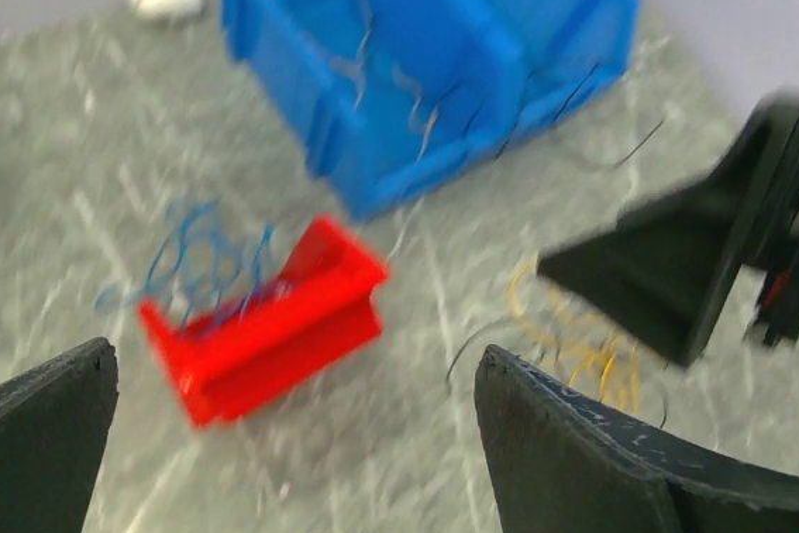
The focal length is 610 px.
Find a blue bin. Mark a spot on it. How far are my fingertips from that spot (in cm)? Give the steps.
Where the fingertips would meet: pixel (296, 354), depth ≈ 14.9 cm
Blue bin: pixel (412, 68), depth ≈ 55.9 cm
Forward = object depth − fingertip depth = 55.9 − 14.9 = 41.0 cm
Right of the fingertips ≈ 9.0 cm
Down from the fingertips ≈ -21.5 cm
Straight-line distance = √(forward² + right² + down²) = √(41.0² + 9.0² + (-21.5)²) = 47.2 cm
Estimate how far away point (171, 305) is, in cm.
46.9
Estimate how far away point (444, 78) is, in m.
0.529
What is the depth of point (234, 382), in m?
0.307
